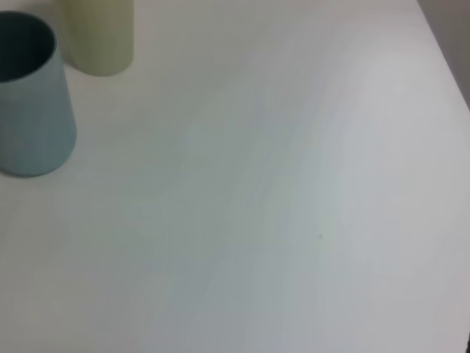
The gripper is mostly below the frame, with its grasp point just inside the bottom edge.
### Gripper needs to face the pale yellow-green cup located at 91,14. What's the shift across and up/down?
Jog 3.6 inches to the left and 1.3 inches up.

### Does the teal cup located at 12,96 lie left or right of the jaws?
From what I can see, left.

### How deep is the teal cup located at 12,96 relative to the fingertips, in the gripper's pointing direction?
Close to 9.9 inches.

